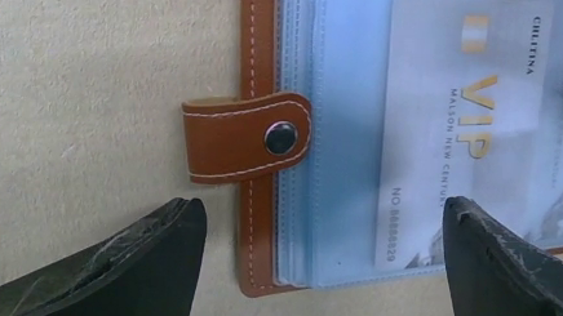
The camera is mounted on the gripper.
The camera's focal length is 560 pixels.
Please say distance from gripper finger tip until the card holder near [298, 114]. roughly 2.6 cm
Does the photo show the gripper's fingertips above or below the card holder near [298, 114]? below
